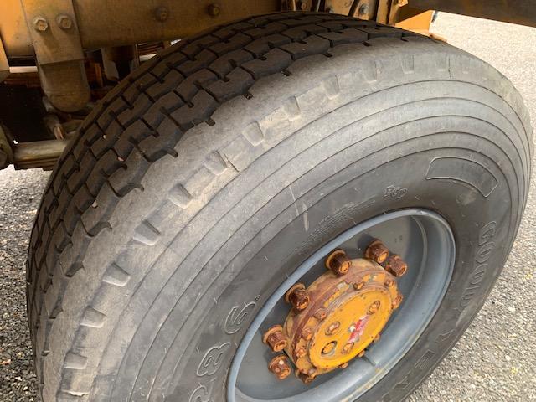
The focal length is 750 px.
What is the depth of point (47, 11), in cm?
135.3
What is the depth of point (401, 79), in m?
1.268
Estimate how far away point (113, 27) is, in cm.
143.2
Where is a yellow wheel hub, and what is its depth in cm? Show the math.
Pixel: (338, 312)
Edges: (290, 359), (397, 255)
Size in pixels = sqrt((397 - 290)^2 + (359 - 255)^2) = 149 px
True size ≈ 29.0 cm
Depth = focal length * true size / size in pixels = 750 * 29.0 / 149 = 146.0 cm
